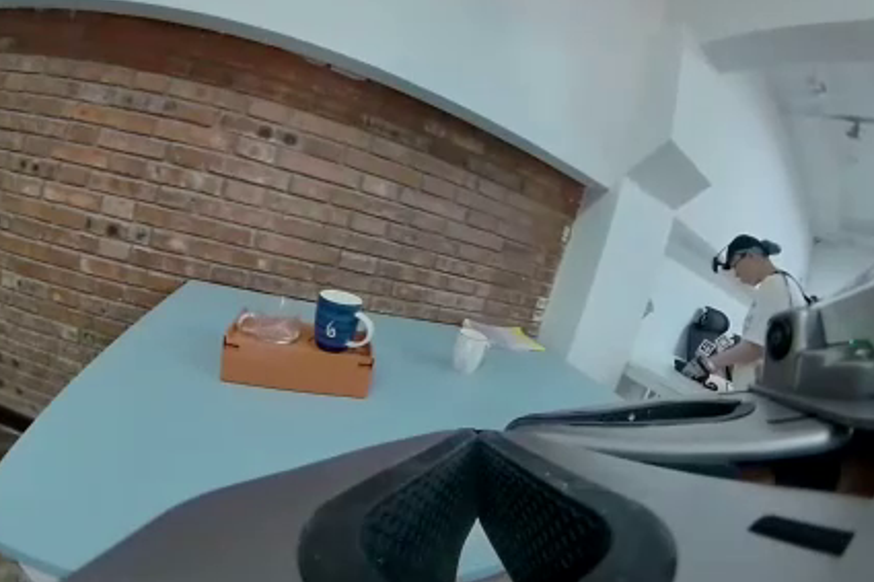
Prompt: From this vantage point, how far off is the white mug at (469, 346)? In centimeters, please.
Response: ~71.0 centimeters

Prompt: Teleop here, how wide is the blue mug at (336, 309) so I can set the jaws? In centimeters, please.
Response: ~8.6 centimeters

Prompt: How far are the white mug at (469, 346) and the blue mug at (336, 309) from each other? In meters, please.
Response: ~0.340 meters

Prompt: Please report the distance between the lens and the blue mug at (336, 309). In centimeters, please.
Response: ~46.6 centimeters

